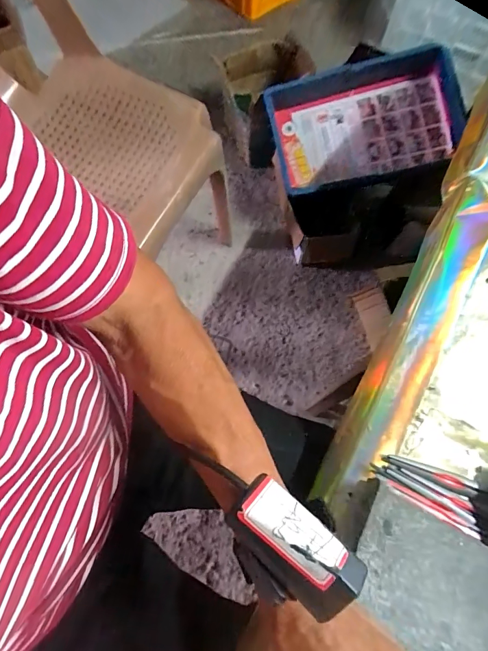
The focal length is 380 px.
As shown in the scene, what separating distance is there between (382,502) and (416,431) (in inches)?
3.83

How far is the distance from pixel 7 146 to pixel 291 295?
2.827 ft

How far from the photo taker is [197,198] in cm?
107.4

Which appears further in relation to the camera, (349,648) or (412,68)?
(412,68)

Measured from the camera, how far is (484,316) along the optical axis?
0.40m

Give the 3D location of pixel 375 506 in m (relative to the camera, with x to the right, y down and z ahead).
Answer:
(0.102, 0.139, 0.294)

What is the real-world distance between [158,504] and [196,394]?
250 millimetres

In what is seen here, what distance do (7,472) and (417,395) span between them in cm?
34.5

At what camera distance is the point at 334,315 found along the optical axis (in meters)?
0.98

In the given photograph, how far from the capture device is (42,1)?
606 mm

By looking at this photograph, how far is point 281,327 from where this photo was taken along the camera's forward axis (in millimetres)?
961

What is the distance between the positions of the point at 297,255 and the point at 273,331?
214 millimetres

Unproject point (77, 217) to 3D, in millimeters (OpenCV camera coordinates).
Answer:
(-84, -54, 192)

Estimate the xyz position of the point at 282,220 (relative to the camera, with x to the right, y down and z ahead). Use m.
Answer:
(0.105, -0.285, 1.038)

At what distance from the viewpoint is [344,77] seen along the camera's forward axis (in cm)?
88.0

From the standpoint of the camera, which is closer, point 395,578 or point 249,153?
point 395,578

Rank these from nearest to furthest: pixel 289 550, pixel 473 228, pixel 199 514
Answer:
pixel 289 550 → pixel 473 228 → pixel 199 514

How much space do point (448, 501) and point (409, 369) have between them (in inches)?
4.98

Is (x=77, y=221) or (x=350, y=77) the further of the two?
(x=350, y=77)

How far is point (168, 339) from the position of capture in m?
0.25

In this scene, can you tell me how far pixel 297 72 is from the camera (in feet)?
3.35

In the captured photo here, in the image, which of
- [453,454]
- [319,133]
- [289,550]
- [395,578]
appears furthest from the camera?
[319,133]

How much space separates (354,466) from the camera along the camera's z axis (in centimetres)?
36.2
